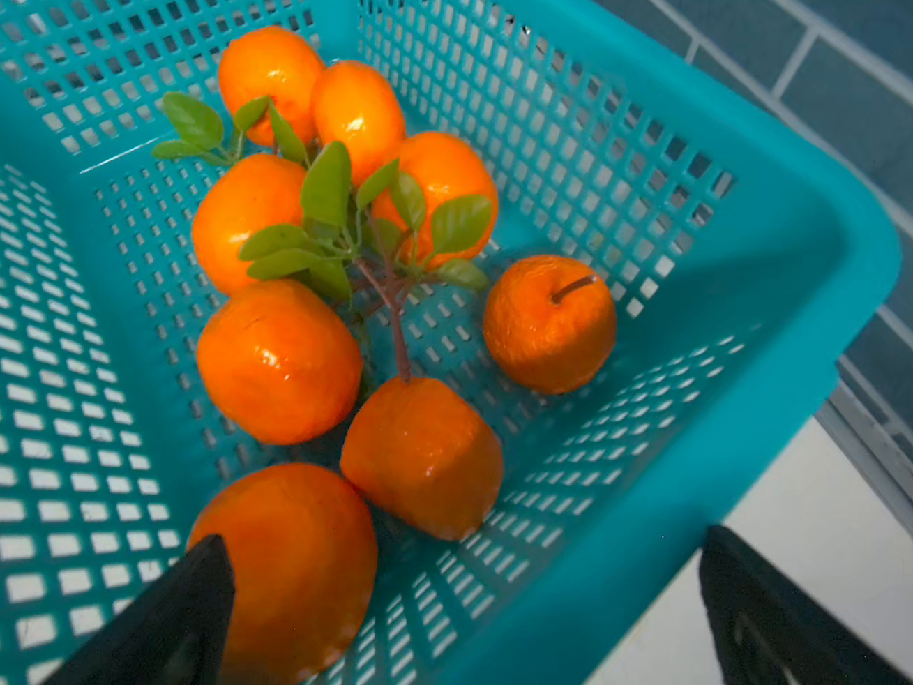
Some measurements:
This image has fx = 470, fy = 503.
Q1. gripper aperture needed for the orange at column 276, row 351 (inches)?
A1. 2.3 inches

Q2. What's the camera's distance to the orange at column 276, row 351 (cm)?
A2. 16.6 centimetres

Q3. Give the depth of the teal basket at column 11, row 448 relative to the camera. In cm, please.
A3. 14.4 centimetres

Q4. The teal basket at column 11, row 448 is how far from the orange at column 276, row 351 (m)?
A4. 0.081 metres

